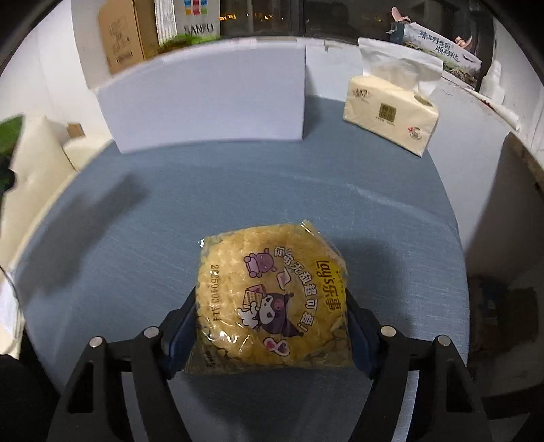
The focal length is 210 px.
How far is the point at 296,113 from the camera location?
202 millimetres

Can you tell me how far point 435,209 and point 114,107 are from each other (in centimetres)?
41.5

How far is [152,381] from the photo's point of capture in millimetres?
46

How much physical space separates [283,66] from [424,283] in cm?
23.3

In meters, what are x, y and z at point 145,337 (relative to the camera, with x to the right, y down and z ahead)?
(-0.049, 0.041, 0.066)

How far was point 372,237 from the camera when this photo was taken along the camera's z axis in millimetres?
152

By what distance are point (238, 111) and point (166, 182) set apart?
4.43 inches

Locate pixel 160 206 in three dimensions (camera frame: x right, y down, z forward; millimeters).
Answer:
(-102, -27, 179)

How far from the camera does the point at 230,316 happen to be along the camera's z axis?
0.084 m

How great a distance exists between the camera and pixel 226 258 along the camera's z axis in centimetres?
9.9

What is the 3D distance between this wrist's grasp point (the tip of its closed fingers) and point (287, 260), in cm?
4.4

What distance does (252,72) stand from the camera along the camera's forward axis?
164 mm

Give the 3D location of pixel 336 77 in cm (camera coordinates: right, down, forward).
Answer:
(13.5, -31.2, 31.0)

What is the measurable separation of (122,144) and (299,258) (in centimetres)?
31.6

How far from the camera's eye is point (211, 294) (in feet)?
0.299

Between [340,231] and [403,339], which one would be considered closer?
[403,339]

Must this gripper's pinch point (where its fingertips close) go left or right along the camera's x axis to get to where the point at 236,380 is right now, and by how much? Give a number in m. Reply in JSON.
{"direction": "left", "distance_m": 0.019}

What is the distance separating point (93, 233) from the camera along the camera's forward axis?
6.49 inches

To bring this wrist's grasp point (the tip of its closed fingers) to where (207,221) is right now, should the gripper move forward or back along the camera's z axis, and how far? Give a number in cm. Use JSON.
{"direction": "forward", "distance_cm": 3.6}

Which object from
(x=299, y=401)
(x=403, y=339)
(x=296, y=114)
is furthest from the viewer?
(x=296, y=114)

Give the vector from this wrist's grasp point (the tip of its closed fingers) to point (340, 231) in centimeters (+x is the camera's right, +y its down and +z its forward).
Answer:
(5.6, -4.0, 2.8)

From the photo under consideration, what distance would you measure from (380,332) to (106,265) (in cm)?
20.5

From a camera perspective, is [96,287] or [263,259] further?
[96,287]

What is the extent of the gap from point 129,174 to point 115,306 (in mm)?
174

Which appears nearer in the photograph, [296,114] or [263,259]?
[263,259]

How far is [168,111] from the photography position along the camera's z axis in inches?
7.97

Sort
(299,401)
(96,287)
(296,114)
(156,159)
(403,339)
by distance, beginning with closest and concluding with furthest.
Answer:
(403,339) → (299,401) → (96,287) → (296,114) → (156,159)
